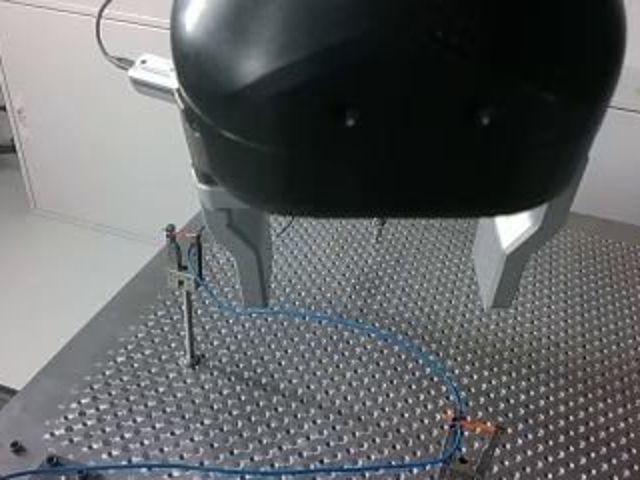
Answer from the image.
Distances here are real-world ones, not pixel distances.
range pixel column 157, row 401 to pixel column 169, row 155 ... 125.1 cm
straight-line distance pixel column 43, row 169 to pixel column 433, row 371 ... 165.7 cm
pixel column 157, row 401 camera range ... 59.9 cm
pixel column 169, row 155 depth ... 175.3 cm
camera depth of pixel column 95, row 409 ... 58.5 cm
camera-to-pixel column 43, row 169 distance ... 193.4 cm
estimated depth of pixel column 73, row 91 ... 173.3 cm
